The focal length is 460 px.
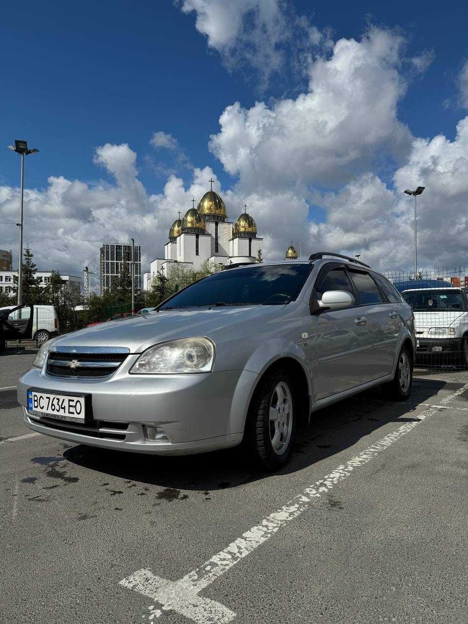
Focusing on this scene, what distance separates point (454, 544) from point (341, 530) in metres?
0.53

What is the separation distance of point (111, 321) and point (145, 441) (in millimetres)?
1404

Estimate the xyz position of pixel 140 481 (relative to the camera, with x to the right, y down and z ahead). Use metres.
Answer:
(-0.62, 1.13, 3.04)

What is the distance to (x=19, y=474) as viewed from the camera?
3.25m

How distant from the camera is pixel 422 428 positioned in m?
4.36

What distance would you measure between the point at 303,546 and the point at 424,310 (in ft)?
24.5

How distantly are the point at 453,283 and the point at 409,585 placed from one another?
8794mm

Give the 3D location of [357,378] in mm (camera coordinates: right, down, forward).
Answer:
(1152, 618, 4273)

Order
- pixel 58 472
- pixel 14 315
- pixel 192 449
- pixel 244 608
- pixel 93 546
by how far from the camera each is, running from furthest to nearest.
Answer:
pixel 14 315
pixel 58 472
pixel 192 449
pixel 93 546
pixel 244 608

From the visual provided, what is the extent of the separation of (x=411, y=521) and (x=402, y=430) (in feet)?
6.43

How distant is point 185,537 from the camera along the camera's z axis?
2307 mm

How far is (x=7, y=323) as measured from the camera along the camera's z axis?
42.8ft

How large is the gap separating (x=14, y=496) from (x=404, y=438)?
312 centimetres

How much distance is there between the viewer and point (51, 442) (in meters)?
4.05

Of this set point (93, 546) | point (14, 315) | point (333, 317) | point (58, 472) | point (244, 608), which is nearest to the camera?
point (244, 608)

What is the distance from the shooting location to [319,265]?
420 centimetres

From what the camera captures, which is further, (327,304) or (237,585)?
(327,304)

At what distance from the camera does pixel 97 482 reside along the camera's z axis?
3.04 m

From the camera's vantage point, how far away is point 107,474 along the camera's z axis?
10.5ft

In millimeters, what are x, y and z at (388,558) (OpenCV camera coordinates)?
(708, 1133, 2096)

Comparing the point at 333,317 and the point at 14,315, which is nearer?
the point at 333,317

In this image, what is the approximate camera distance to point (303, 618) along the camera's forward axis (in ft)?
5.57
